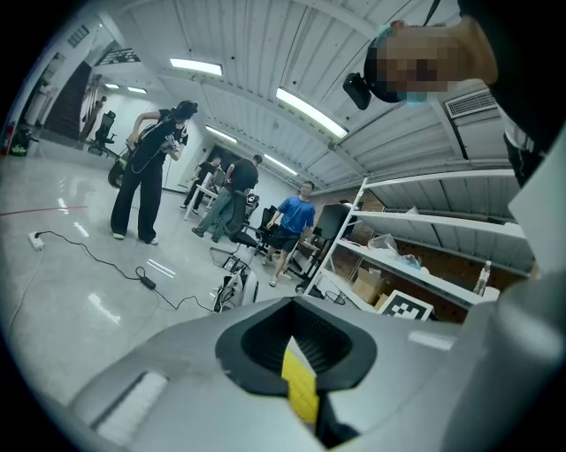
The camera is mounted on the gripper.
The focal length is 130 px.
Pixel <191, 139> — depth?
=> 3.23 m
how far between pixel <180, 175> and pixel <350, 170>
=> 5.12 m
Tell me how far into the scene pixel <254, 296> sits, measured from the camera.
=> 0.94 m
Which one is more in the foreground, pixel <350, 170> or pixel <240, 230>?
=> pixel <240, 230>
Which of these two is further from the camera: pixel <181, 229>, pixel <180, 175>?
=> pixel <180, 175>
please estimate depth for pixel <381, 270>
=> 1.43 m
